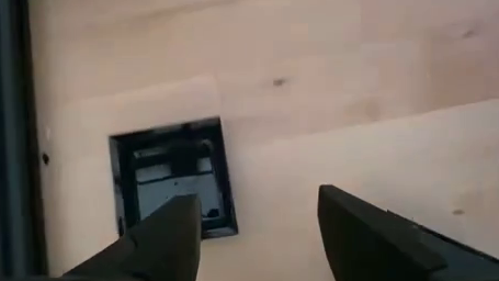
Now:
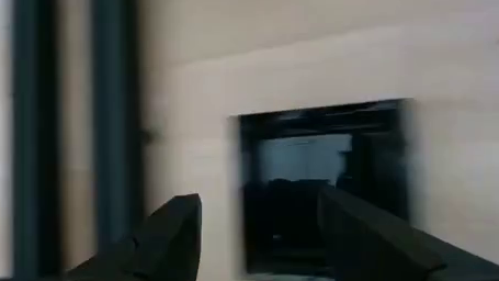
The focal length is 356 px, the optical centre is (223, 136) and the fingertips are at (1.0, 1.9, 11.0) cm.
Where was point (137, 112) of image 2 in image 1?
[33, 136]
